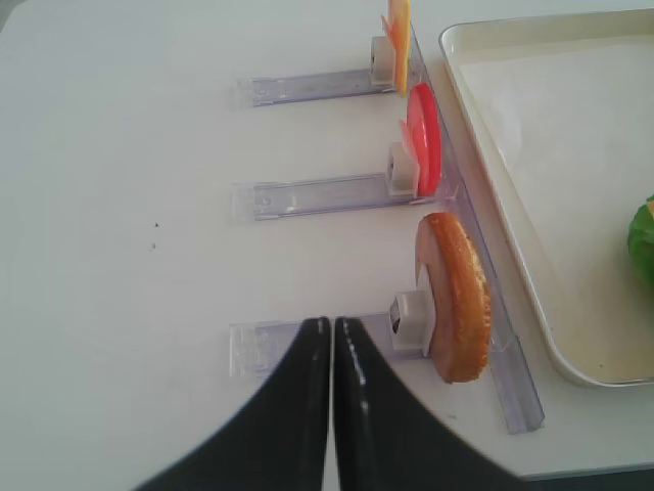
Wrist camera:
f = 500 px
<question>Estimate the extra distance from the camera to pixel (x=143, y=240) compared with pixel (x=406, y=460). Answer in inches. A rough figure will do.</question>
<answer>12 inches</answer>
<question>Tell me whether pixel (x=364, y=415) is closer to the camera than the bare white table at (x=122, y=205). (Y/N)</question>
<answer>Y</answer>
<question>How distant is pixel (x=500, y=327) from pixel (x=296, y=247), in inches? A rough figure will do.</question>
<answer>6 inches</answer>
